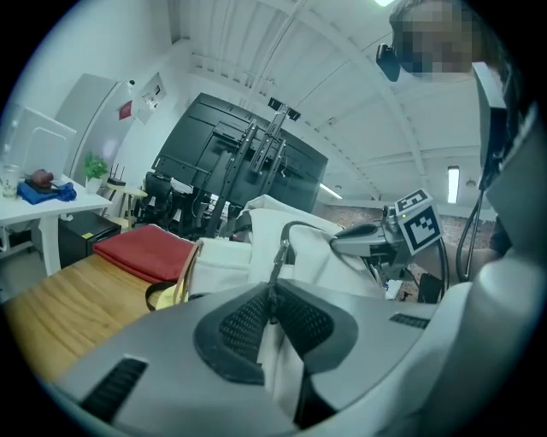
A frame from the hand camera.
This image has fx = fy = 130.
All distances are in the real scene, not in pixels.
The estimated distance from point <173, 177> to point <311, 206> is 1.025 metres.
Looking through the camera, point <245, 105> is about 2.196 metres away.
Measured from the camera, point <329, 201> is 5.190 metres away.
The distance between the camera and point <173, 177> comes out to 0.677 metres.
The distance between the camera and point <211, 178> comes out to 0.744 metres.
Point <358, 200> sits 4.397 metres from the camera.
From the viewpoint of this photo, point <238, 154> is 0.686 metres away.
